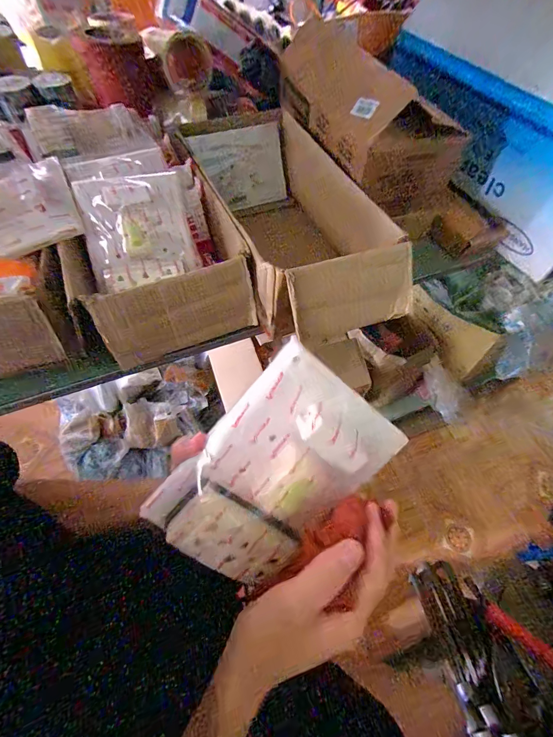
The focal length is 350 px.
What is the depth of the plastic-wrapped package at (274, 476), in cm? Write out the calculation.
Edges: (347, 385), (193, 559)
Real size ≈ 18.3 cm
Size in pixels = √((347 − 193)² + (559 − 385)²) = 232 px
Depth = focal length × real size ÷ size in pixels = 350 × 18.3 ÷ 232 = 27.6 cm
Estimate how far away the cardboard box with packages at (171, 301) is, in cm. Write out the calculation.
Edges: (94, 326), (246, 246)
Real size ≈ 24.9 cm
Size in pixels = √((246 − 94)² + (326 − 246)²) = 172 px
Depth = focal length × real size ÷ size in pixels = 350 × 24.9 ÷ 172 = 50.7 cm
